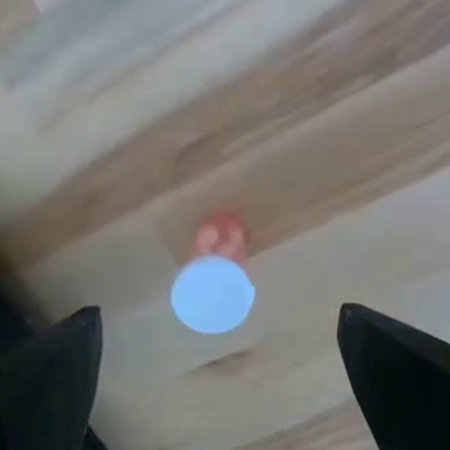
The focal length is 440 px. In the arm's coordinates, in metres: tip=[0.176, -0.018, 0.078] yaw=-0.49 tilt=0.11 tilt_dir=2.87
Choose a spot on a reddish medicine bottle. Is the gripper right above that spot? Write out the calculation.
Reddish medicine bottle: at (214, 288)
Where the gripper would land: (222, 279)
Error right in the image ≈ -0.003 m
Error up in the image ≈ -0.004 m
Image right, in the arm's axes = (cos(yaw), sin(yaw)) = (cos(-0.49), sin(-0.49)) = (0.882, -0.471)
Image up, in the arm's axes = (-sin(yaw), cos(yaw)) = (0.471, 0.882)
Move = error right × image right + error up × image up = -0.003 × (0.882, -0.471) + (-0.004) × (0.471, 0.882) = (-0.005, -0.002) m
Goal = tip + move = (0.176, -0.018) + (-0.005, -0.002) = (0.171, -0.020) m
Length of the move = √((-0.005)² + (-0.002)²) = 0.005 m
Lined up (within 0.02 m)? 0.005 < 0.02, so yes
